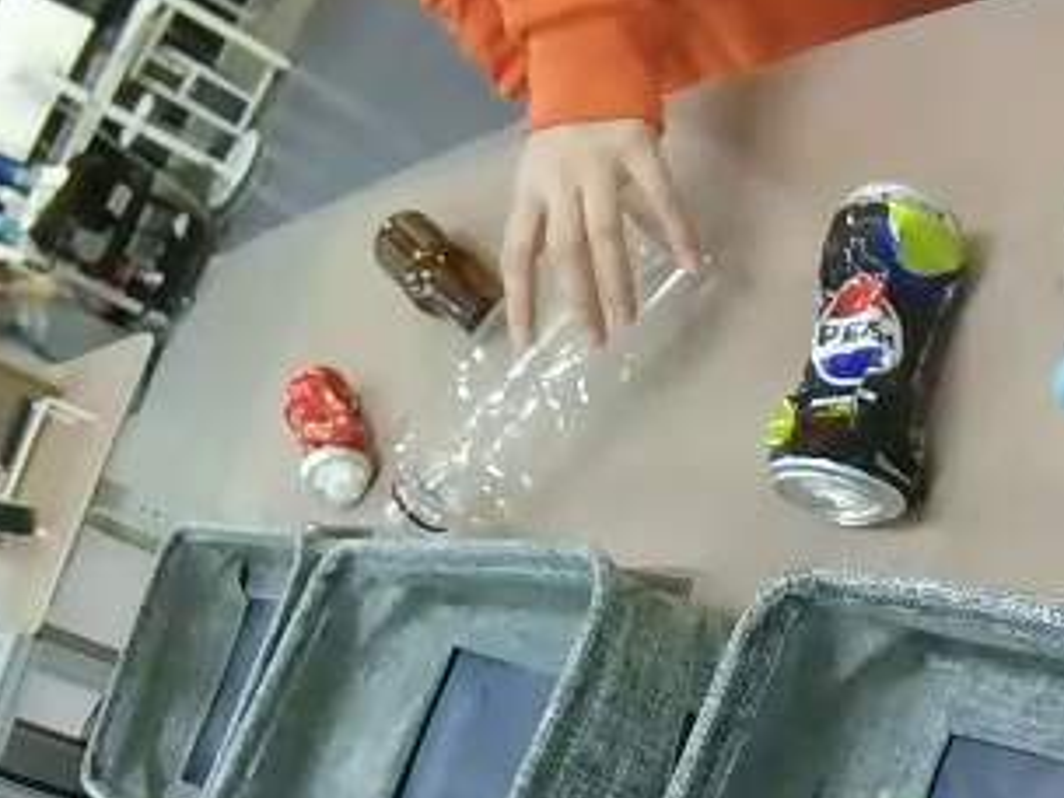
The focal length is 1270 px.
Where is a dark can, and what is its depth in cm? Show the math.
Position in the image: (869, 355)
Opposite edges: (836, 522), (903, 186)
Size in the image = √((903 - 836)² + (522 - 186)²) = 343 px
Real size ≈ 13.7 cm
Distance from the camera = focal length × real size / size in the image = 1270 × 13.7 / 343 = 50.7 cm
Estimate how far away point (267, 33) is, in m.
5.583
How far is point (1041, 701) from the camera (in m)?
0.380
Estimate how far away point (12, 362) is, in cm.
256.6
